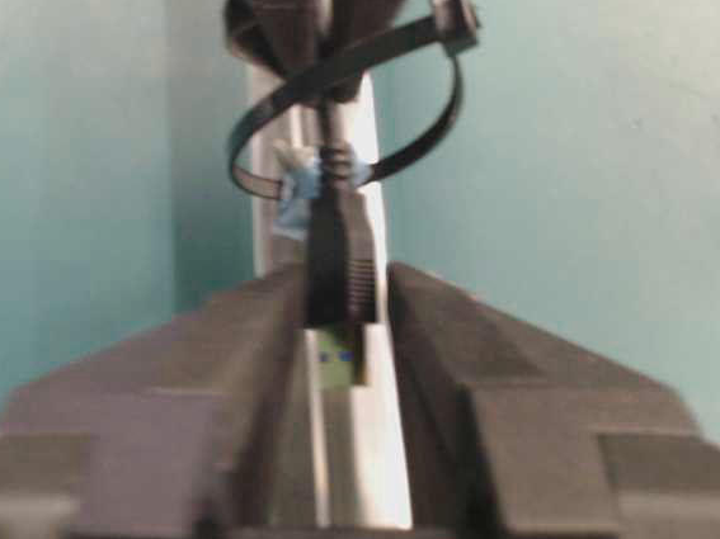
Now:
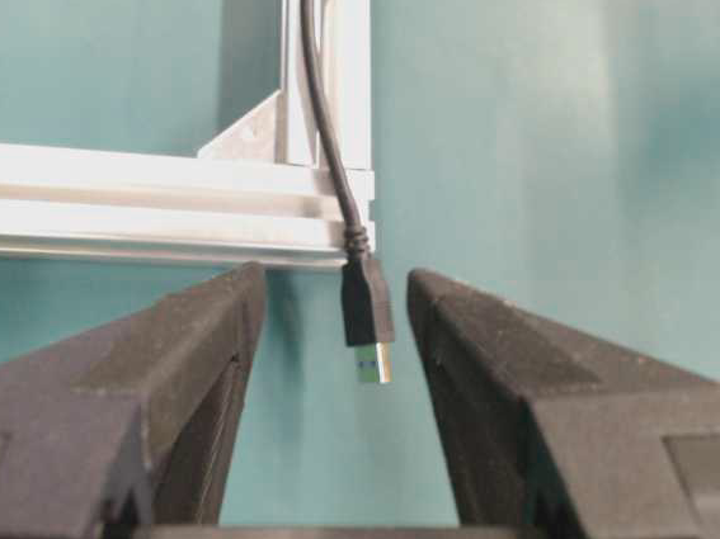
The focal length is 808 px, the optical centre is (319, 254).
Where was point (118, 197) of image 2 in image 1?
out of view
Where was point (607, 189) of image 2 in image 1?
out of view
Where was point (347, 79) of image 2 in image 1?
out of view
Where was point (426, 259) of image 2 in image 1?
out of view
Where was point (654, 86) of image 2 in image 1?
out of view
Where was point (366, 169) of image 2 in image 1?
out of view
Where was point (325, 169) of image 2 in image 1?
out of view
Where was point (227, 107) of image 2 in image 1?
out of view
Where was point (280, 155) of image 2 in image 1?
out of view
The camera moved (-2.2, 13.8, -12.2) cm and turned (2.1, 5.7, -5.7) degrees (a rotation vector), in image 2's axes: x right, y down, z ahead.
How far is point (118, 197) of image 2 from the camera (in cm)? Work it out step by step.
Match in image 1: out of view, so can't triangulate
Estimated depth ≈ 26.3 cm
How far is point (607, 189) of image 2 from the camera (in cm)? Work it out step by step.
Match in image 1: out of view, so can't triangulate
Estimated depth ≈ 32.9 cm
